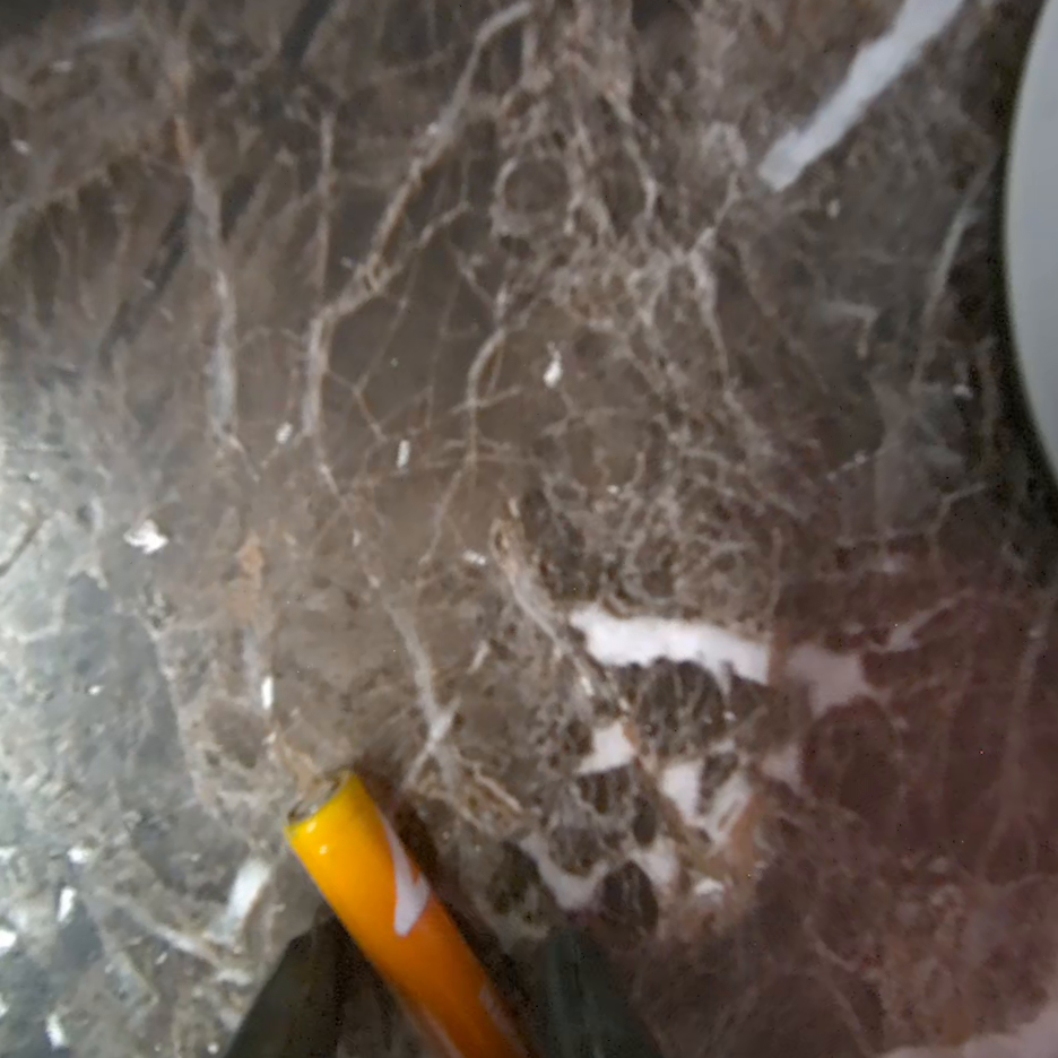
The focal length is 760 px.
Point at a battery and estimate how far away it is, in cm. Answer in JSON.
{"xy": [343, 837], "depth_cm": 8.9}
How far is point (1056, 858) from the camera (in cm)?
10.2
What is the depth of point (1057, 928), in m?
0.10
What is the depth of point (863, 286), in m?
0.09
